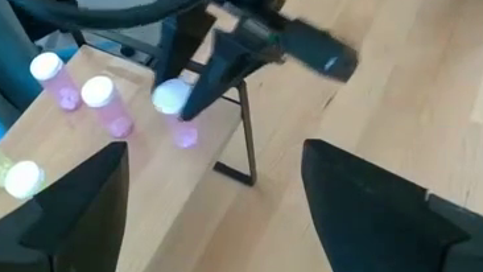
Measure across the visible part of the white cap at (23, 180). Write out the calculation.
True size ~ 2.7 cm
Edges: (10, 194), (38, 166)
Size in pixels = sqrt((38 - 10)**2 + (194 - 166)**2) = 40 px
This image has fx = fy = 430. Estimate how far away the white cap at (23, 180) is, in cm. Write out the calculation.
Distance from the camera = focal length * true size / size in pixels = 430 * 2.7 / 40 = 29.0 cm
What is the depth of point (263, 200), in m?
0.471
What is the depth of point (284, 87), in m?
0.553
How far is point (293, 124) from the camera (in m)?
0.519
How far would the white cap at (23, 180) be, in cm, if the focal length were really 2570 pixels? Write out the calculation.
Distance from the camera = focal length * true size / size in pixels = 2570 * 2.7 / 40 = 173.5 cm
